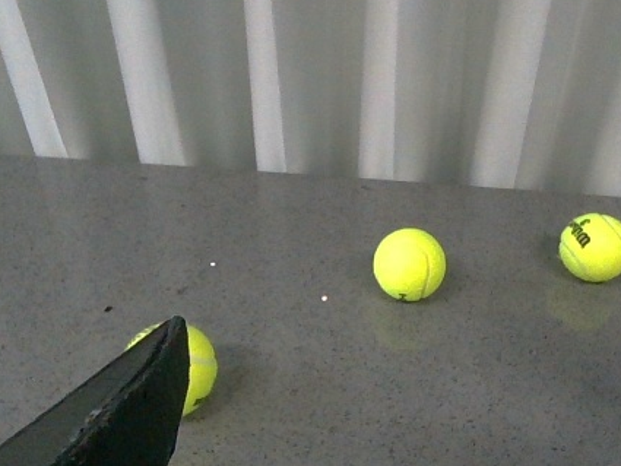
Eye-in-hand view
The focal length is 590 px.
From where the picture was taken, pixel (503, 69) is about 66 centimetres away.
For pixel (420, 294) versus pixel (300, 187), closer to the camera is pixel (420, 294).
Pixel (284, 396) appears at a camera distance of 46 centimetres.
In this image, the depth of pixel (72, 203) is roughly 72 centimetres.
